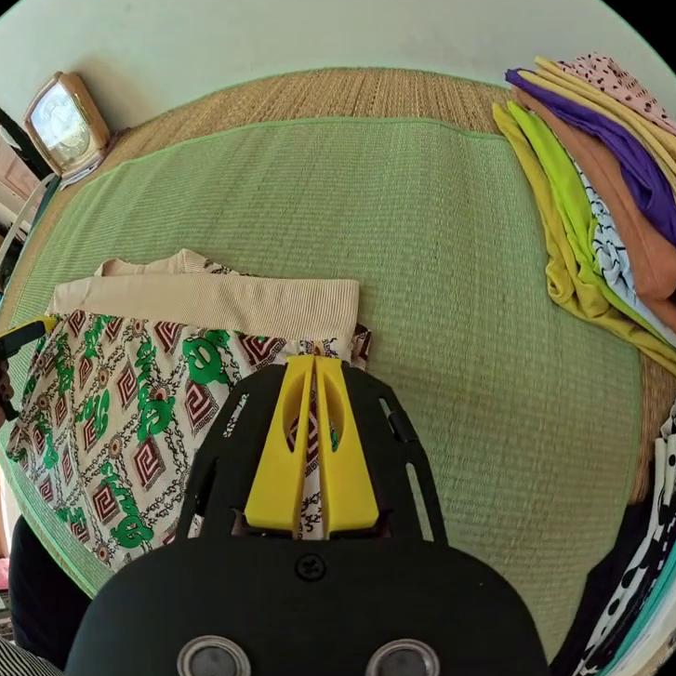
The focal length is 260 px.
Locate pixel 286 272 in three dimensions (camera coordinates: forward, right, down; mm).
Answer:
(242, -48, -62)

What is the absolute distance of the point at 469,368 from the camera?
7.56 inches

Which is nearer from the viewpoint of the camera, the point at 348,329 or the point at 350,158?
the point at 348,329

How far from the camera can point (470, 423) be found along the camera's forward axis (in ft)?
0.585

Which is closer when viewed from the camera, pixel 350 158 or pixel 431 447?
pixel 431 447

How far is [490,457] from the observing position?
167mm

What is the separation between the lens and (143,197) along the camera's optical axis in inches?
13.59

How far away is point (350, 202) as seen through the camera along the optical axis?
0.261 m

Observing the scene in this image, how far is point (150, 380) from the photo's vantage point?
0.221 metres

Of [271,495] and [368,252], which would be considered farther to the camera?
[368,252]

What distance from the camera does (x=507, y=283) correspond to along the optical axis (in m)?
0.212

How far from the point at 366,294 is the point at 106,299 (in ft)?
1.127

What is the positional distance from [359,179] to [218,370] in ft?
0.825

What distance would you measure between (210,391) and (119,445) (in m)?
0.145

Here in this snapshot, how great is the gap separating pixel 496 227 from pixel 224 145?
0.414 meters

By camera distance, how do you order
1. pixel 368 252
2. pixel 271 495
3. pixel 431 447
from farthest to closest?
pixel 368 252 → pixel 431 447 → pixel 271 495

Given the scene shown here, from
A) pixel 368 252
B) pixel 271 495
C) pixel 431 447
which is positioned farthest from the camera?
pixel 368 252

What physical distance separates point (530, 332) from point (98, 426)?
1.529 feet

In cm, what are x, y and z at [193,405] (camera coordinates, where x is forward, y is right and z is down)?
(20.1, -12.6, 5.8)

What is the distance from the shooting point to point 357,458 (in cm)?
7.2

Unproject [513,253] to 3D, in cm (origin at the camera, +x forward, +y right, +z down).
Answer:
(22.0, 17.2, -8.5)

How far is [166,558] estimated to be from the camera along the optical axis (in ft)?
0.114

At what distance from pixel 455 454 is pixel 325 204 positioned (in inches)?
10.45
